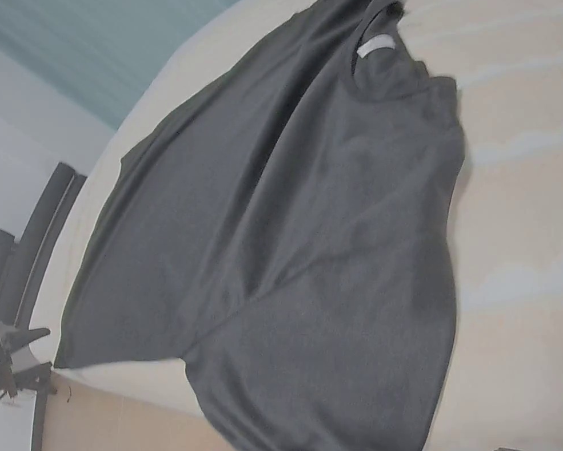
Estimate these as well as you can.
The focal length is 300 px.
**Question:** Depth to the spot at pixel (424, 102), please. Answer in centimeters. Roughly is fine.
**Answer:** About 17 centimeters.

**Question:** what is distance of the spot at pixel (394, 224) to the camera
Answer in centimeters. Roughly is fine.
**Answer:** About 14 centimeters.

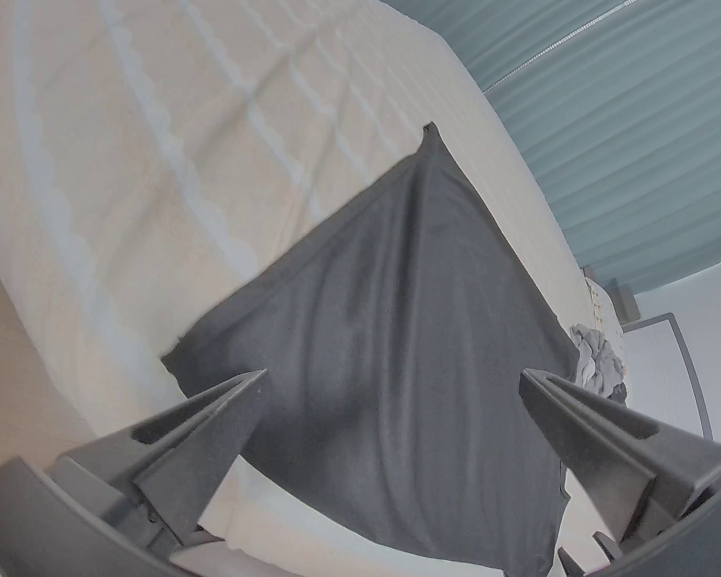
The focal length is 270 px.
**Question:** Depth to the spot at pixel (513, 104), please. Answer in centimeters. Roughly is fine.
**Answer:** About 112 centimeters.

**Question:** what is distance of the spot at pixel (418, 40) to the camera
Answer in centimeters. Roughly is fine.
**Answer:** About 57 centimeters.

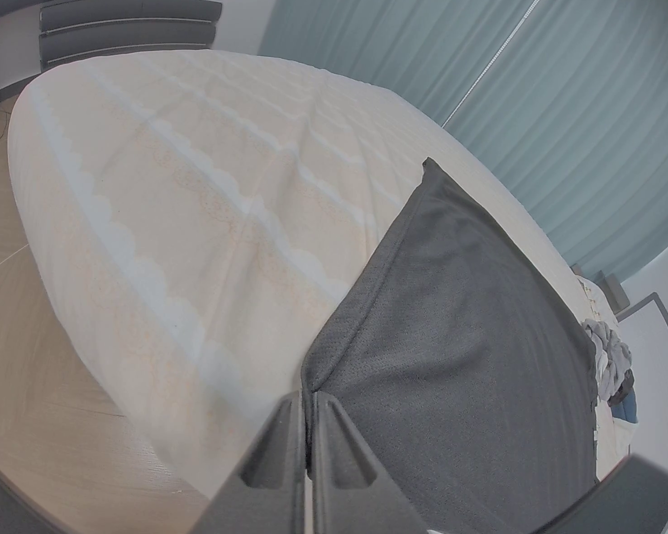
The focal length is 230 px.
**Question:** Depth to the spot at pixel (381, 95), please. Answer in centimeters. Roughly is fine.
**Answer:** About 77 centimeters.

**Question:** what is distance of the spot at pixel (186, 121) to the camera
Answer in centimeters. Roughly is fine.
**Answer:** About 16 centimeters.

